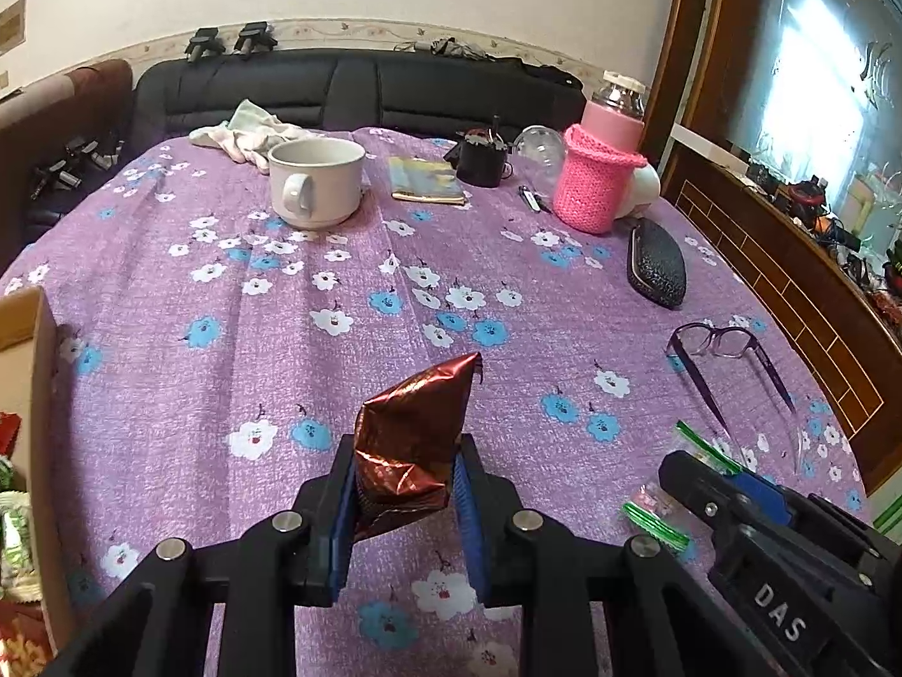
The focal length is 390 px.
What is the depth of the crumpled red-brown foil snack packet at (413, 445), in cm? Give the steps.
Real span: about 2.9 cm
Endpoints: (353, 430), (454, 456)
Span in the image = sqrt((454 - 353)^2 + (456 - 430)^2) = 104 px
Depth = focal length * real span / span in the image = 390 * 2.9 / 104 = 10.9 cm
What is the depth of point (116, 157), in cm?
102.4
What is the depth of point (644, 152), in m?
1.273
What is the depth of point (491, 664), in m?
0.118
